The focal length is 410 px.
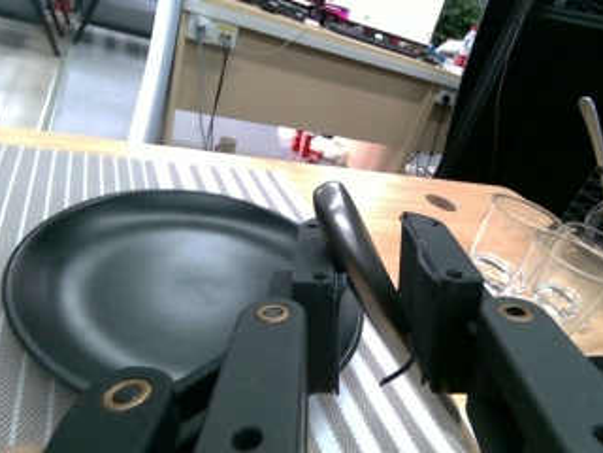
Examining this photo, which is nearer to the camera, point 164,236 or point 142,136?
point 164,236

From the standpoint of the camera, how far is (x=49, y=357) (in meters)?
0.192

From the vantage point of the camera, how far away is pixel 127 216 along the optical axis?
313mm

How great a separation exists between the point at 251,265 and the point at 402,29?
2090 millimetres

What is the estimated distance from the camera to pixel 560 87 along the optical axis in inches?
53.96

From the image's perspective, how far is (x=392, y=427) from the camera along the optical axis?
0.237m

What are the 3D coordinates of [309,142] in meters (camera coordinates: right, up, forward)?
(0.057, 0.519, 2.538)

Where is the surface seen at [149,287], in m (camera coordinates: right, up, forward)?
(-0.098, -0.040, 0.274)

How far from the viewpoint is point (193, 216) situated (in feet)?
1.123

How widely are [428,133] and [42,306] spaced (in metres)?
2.073

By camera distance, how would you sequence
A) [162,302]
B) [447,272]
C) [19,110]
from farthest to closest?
[19,110]
[162,302]
[447,272]

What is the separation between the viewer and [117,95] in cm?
246.4

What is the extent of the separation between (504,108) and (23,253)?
5.392 feet

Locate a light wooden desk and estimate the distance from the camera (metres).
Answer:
[311, 89], 1.719 metres

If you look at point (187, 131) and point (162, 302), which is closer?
point (162, 302)

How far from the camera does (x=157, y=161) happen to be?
1.466ft

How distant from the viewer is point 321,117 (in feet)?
5.961

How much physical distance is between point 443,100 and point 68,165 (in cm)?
190.5
